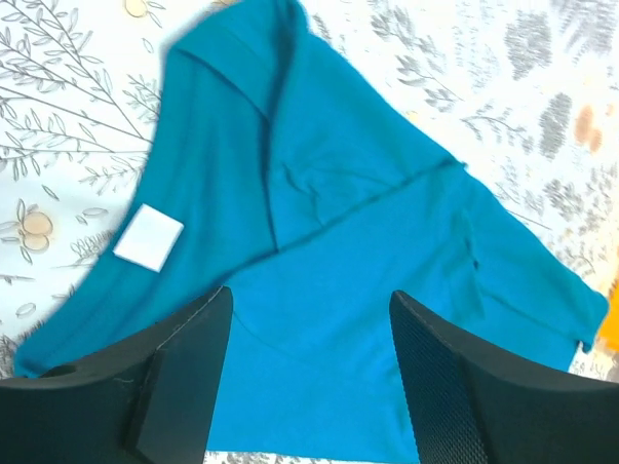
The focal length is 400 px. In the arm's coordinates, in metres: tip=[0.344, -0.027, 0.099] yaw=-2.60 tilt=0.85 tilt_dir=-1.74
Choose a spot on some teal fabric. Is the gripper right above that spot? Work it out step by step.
Teal fabric: at (317, 205)
Spot straight below the gripper: (220, 252)
Offset right in the picture ≈ 0.059 m
Offset up in the picture ≈ 0.019 m
Picture right, in the arm's axes = (cos(yaw), sin(yaw)) = (cos(-2.60), sin(-2.60)) = (-0.857, -0.516)
Picture up, in the arm's axes = (-sin(yaw), cos(yaw)) = (0.516, -0.857)
Move = offset right · picture right + offset up · picture up = 0.059 · (-0.857, -0.516) + 0.019 · (0.516, -0.857) = (-0.041, -0.047) m
New position = tip + move = (0.344, -0.027) + (-0.041, -0.047) = (0.303, -0.074) m
Distance to move = √((-0.041)² + (-0.047)²) = 0.062 m
Lined up (within 0.02 m)? 0.062 ≥ 0.02, so no
